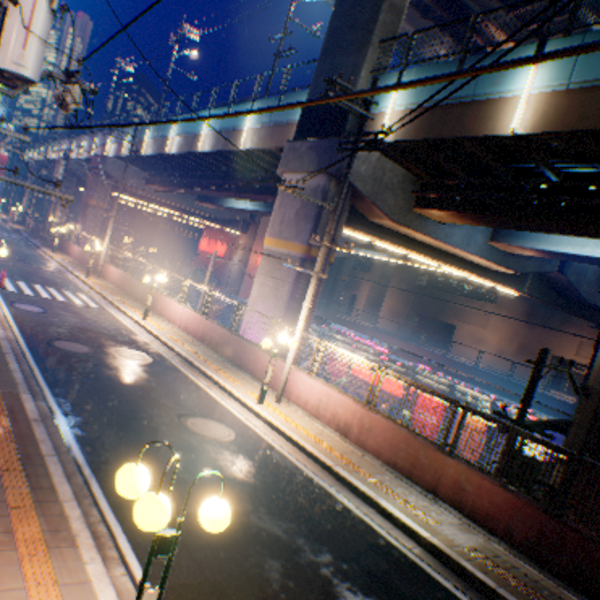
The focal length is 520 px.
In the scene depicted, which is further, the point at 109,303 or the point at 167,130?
the point at 167,130

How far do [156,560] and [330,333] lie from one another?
1094 inches

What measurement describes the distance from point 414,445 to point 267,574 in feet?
20.9

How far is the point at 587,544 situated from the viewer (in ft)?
32.1

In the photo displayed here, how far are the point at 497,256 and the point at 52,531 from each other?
24.1m

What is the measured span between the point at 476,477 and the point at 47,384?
9.90m

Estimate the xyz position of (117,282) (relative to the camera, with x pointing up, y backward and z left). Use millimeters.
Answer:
(1086, -30995, 11451)

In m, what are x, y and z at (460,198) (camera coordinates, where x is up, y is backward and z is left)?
(3.72, -20.11, -5.74)

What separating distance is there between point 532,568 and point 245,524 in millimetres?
5588

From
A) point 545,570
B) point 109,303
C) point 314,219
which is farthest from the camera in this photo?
point 109,303

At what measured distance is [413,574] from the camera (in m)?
8.77

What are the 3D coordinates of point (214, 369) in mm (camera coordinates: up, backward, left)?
(-2433, -17688, 3046)

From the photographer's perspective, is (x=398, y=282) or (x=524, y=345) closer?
(x=524, y=345)

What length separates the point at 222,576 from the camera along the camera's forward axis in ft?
22.6

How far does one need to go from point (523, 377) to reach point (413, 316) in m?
17.2

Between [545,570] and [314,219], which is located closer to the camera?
[545,570]

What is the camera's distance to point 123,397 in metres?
12.6

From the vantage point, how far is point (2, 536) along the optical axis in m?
5.74

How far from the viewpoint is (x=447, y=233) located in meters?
23.7

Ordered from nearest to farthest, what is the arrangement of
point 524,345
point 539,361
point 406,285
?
1. point 539,361
2. point 524,345
3. point 406,285

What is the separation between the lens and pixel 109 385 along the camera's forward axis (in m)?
13.0

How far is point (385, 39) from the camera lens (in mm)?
20324

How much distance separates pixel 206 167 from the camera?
3631 cm
